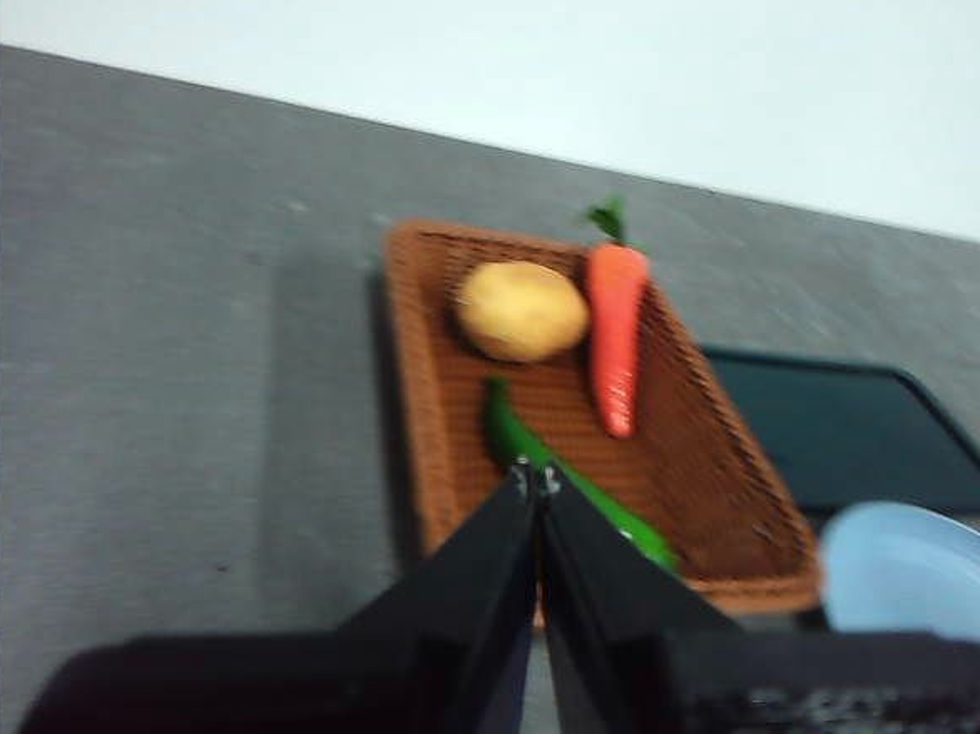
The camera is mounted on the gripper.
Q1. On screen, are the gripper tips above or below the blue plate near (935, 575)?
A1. Above

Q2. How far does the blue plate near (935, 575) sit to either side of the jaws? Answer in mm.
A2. 247 mm right

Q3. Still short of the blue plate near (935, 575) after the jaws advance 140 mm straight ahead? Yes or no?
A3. Yes

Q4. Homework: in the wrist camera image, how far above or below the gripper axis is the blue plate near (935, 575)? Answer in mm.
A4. 235 mm down

